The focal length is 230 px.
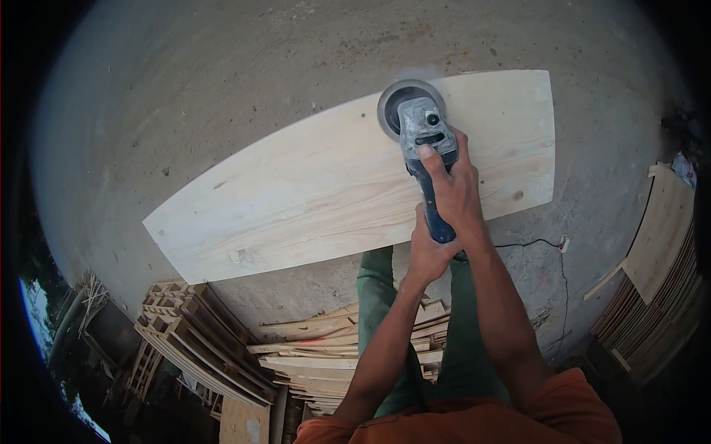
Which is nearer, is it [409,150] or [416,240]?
[409,150]

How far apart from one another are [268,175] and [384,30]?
2.137ft

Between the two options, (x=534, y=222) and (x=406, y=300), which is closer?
(x=406, y=300)

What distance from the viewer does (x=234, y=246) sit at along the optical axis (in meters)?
0.518

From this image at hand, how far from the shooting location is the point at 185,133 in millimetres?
780

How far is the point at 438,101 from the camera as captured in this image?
313 millimetres

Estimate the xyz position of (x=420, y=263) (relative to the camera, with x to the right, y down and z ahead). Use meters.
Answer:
(0.086, 0.064, 0.350)

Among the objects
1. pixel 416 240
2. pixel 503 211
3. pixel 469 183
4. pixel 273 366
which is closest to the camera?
pixel 469 183

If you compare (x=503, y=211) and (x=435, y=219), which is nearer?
(x=435, y=219)

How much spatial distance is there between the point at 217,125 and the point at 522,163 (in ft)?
3.553

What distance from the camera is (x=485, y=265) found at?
26.9 centimetres

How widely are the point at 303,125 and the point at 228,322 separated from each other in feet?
5.488

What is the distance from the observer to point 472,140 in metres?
0.356

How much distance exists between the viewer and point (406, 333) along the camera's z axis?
13.84 inches

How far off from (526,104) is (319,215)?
1.546ft

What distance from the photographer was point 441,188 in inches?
10.36

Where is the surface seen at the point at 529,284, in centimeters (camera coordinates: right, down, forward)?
(110.2, 41.7, 119.8)

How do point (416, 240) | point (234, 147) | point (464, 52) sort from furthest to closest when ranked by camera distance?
point (234, 147)
point (464, 52)
point (416, 240)

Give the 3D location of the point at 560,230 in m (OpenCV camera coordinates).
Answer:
(1.158, 0.043, 0.981)

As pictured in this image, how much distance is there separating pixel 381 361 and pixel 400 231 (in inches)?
10.35

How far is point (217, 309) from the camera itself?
1.324 metres

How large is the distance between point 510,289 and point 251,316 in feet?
5.519

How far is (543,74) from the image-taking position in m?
0.262
